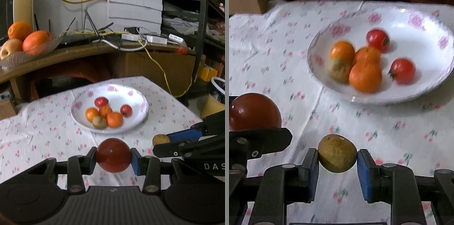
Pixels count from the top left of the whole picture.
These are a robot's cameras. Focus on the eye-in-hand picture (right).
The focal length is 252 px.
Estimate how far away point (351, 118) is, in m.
0.268
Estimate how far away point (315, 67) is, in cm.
29.4
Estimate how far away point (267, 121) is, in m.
0.176
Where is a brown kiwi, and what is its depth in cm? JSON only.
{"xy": [336, 152], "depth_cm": 13.7}
